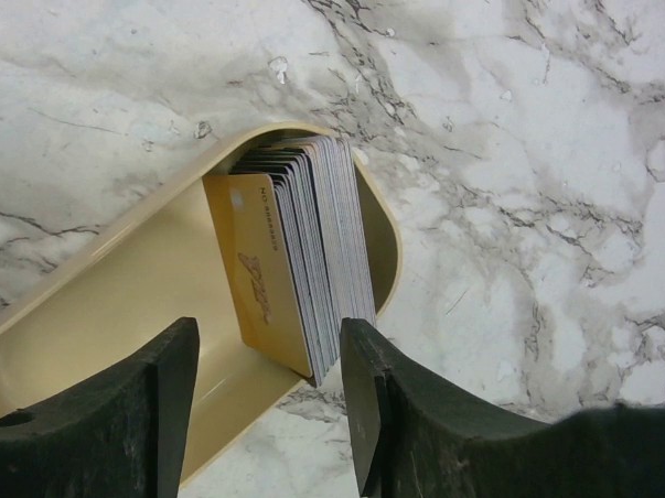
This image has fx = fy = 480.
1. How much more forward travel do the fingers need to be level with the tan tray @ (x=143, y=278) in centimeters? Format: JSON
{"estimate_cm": 5.7}
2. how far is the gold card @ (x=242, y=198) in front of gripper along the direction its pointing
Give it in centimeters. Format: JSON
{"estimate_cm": 6.6}
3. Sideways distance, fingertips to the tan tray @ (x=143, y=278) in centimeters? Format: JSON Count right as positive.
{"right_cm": -6.1}
